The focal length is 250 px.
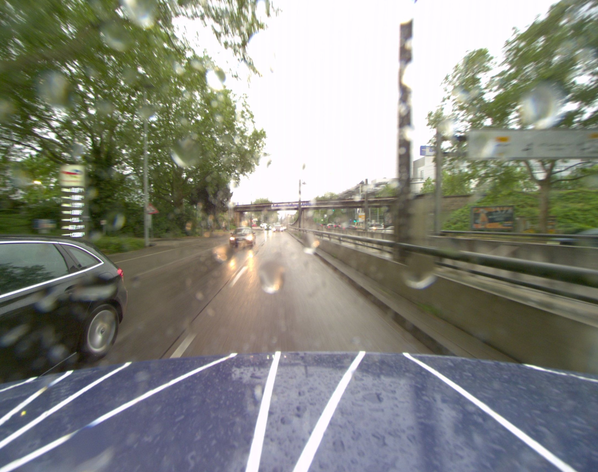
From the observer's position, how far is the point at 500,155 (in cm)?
1633

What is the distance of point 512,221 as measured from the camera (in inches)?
1198

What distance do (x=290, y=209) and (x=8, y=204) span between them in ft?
171

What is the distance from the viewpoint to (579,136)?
16679 mm

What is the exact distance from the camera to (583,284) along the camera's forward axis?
9.16 meters

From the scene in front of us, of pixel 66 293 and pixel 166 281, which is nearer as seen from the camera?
pixel 66 293

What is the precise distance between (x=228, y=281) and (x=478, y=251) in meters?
12.6

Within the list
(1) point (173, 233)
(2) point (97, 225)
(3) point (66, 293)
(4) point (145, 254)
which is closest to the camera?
(3) point (66, 293)

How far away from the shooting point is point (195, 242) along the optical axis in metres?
22.1

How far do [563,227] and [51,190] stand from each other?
66.3 meters

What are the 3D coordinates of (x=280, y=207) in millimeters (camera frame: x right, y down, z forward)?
(-4808, -6756, 59242)

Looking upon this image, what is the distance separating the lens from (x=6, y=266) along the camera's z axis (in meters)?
2.06

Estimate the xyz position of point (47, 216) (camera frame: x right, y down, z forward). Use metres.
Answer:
(-22.79, -1.71, 20.54)

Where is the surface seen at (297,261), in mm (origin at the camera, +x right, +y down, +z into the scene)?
(-135, 1133, 11378)

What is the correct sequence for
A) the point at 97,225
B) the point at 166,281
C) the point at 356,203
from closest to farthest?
the point at 166,281 < the point at 97,225 < the point at 356,203

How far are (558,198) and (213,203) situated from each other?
4899 cm

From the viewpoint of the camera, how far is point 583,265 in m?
9.18

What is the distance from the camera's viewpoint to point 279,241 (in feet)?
78.5

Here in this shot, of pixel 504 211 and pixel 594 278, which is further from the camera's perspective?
pixel 504 211

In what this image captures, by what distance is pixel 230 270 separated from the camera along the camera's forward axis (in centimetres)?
931

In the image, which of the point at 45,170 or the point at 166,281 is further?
the point at 45,170

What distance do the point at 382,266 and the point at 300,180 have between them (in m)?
24.6

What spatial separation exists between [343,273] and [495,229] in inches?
1244
